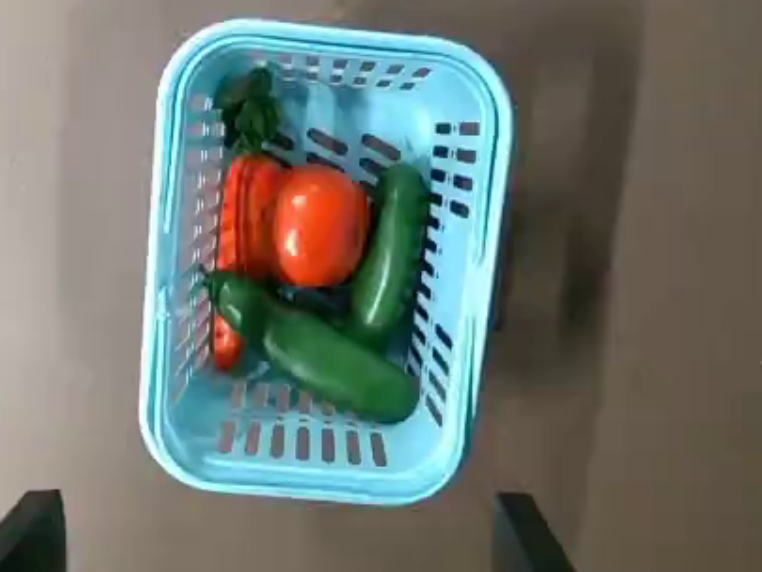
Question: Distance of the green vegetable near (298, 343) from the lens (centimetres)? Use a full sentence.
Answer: Measured from the camera, the green vegetable near (298, 343) is 50.7 cm away.

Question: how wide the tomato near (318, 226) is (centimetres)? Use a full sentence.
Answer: The width across the tomato near (318, 226) works out to 6.7 cm.

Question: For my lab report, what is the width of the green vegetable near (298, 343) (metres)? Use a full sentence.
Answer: To grasp the green vegetable near (298, 343), the gripper must open about 0.044 m.

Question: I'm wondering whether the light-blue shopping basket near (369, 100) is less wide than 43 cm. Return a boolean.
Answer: True

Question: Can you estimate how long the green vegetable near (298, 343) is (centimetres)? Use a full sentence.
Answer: Judging from the image, the green vegetable near (298, 343) is about 16.8 cm long.

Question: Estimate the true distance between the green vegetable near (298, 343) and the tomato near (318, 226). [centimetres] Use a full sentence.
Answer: distance from the green vegetable near (298, 343) to the tomato near (318, 226) is roughly 8.3 cm

